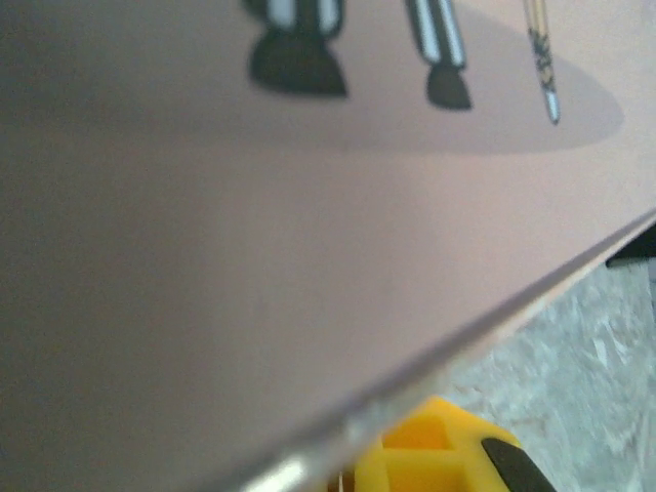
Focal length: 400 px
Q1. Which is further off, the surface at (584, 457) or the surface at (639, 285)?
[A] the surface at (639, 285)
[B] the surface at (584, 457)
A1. [A] the surface at (639, 285)

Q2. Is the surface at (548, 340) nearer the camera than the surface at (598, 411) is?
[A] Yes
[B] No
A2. [A] Yes

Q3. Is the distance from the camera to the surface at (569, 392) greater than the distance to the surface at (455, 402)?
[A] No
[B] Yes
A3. [B] Yes

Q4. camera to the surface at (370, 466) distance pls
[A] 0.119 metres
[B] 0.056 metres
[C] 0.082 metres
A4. [B] 0.056 metres

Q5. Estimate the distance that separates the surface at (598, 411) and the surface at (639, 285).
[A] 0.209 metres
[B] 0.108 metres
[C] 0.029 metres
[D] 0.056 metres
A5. [A] 0.209 metres

